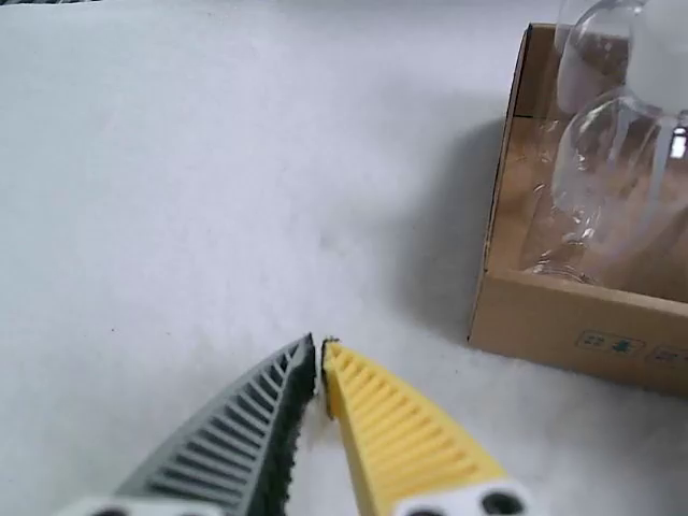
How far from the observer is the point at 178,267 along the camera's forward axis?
0.229 m

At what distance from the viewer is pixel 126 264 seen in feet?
0.767

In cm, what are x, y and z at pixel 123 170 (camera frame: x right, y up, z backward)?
(-12.4, 5.1, -27.3)

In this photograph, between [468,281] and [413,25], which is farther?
[413,25]

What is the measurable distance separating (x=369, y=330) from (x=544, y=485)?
81 millimetres

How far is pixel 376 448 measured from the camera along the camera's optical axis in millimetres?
94

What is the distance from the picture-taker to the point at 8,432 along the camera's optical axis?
0.193m

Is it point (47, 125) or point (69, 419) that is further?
point (47, 125)

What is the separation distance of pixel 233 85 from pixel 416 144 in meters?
0.128

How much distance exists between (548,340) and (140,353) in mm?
162

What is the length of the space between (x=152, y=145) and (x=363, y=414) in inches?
9.22

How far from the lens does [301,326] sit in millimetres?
203

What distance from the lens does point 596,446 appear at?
163mm

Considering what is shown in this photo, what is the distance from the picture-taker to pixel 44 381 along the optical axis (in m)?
0.204

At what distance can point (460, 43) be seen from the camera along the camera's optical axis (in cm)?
30.3

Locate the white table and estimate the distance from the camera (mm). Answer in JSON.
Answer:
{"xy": [160, 160], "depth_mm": 273}

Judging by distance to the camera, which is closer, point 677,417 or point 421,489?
point 421,489

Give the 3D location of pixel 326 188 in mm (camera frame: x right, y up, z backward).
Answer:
(-9, 36, -245)
